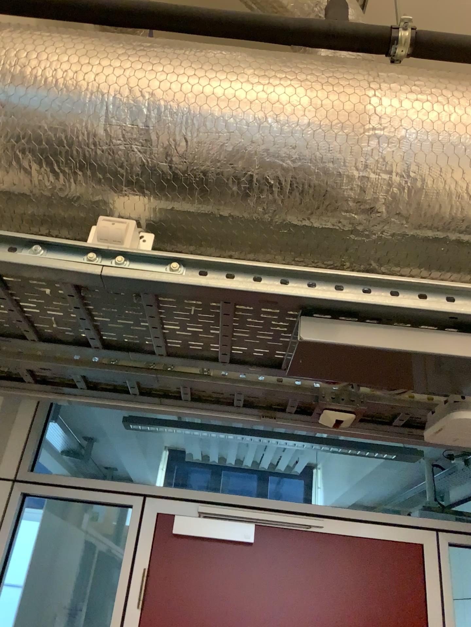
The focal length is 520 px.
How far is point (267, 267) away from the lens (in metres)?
0.96

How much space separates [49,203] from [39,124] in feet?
0.48

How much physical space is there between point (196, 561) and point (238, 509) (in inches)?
8.5

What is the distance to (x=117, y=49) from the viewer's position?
1051 mm

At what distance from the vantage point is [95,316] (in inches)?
43.7

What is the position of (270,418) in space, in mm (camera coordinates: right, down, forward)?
(101, 320, 1497)

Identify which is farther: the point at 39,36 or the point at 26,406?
the point at 26,406

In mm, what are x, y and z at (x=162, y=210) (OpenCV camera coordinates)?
(-147, -196, 1060)

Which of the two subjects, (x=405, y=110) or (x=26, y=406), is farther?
(x=26, y=406)

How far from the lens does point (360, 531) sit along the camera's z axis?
184 cm

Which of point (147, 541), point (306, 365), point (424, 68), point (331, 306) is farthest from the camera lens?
point (147, 541)

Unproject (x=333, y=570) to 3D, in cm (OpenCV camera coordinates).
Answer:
(34, 89, 177)

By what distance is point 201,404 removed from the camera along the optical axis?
151cm

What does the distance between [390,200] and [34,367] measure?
1.01 metres

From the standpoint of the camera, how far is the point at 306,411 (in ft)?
4.70

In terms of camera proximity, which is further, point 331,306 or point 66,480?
point 66,480

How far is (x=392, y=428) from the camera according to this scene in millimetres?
1482

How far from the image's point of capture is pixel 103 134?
99 cm

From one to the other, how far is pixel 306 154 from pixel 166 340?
0.50m

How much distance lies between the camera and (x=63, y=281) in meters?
0.97

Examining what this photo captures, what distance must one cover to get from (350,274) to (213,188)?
0.31 metres

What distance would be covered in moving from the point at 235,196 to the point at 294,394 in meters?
0.56

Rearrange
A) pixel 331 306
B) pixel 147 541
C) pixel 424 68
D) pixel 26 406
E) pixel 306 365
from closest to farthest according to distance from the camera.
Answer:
1. pixel 331 306
2. pixel 306 365
3. pixel 424 68
4. pixel 147 541
5. pixel 26 406
